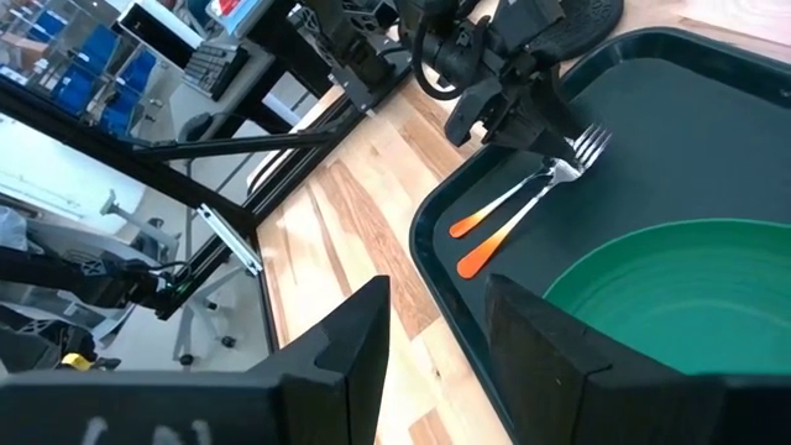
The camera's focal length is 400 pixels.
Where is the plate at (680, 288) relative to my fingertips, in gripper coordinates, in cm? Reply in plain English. The hand-frame displacement from the fingertips to the plate at (680, 288) is 21.0 cm right, 10.1 cm down and 18.1 cm forward.
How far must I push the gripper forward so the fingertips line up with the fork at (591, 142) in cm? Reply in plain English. Counting only the direction the gripper points, the fork at (591, 142) is ahead of the jaw tips by 33.2 cm.
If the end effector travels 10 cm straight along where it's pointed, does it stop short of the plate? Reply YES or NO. YES
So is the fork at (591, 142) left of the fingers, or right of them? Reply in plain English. Horizontally, the fork at (591, 142) is offset from the gripper to the right.
